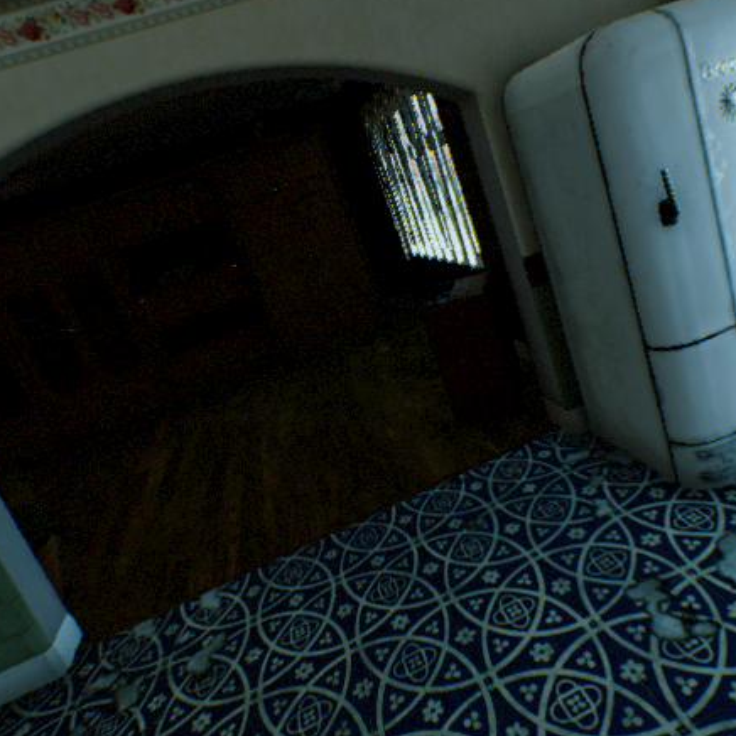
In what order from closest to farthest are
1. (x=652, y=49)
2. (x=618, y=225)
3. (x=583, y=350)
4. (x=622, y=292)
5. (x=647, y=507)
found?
1. (x=652, y=49)
2. (x=618, y=225)
3. (x=622, y=292)
4. (x=647, y=507)
5. (x=583, y=350)

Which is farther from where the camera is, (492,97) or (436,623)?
(492,97)

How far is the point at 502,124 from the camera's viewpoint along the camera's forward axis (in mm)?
2670

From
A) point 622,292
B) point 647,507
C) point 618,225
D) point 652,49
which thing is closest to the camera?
point 652,49

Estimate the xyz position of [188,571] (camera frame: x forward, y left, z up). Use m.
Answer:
(3.43, 1.06, -1.19)

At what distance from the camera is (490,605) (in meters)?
2.36

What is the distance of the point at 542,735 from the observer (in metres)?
1.83

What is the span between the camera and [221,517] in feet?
12.8

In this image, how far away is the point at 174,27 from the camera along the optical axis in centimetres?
228

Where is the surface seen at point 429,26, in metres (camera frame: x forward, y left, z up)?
(2.47, -0.31, 1.68)

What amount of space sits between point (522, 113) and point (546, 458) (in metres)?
1.88

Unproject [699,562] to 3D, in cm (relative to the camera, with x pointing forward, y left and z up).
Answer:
(216, -130, -75)

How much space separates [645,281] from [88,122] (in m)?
2.59

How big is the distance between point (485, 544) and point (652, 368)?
44.8 inches

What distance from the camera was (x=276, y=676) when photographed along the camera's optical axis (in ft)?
8.04

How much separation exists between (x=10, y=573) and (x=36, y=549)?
735mm

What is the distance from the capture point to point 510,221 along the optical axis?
2860mm

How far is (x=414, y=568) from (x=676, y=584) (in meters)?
1.13

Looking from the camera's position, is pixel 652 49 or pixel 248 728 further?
pixel 248 728

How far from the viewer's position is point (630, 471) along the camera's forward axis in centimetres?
278

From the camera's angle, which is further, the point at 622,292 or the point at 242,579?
the point at 242,579

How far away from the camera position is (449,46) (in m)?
2.52

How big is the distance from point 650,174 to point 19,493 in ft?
21.2
